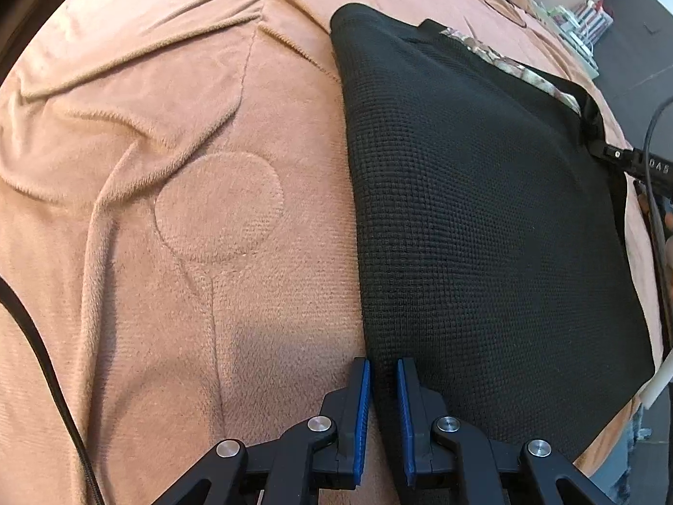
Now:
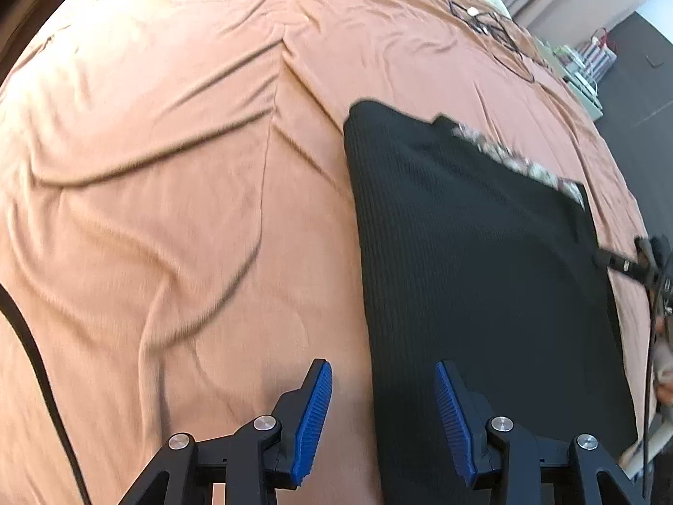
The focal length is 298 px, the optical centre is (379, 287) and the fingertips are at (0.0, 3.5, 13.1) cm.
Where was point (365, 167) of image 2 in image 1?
[352, 47]
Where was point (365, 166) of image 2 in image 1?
[351, 46]
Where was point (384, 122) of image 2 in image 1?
[371, 17]
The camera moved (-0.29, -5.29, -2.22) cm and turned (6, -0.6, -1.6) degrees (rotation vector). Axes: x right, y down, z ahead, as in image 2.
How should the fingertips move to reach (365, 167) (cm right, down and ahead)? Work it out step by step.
In image 1: (352, 47)
Lens distortion: too large to triangulate
Depth ≈ 16.6 cm
Right of the camera ≈ -0.8 cm
Down from the camera ≈ -7.1 cm
Offset = (right, down, depth) − fingertips = (-0.8, -7.1, 16.6) − (0.0, 3.5, 13.1) = (-0.8, -10.6, 3.5) cm
If I closed now, would that point be between the fingertips? no
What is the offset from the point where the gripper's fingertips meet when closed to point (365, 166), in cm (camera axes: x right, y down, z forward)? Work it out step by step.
In image 1: (351, 46)
Lens distortion: too large to triangulate
Depth ≈ 16.6 cm
Right of the camera ≈ -0.8 cm
Down from the camera ≈ -7.1 cm
Offset = (right, down, depth) − fingertips = (-0.8, -7.1, 16.6) − (0.0, 3.5, 13.1) = (-0.8, -10.6, 3.5) cm
If I closed now, would that point be between the fingertips? no
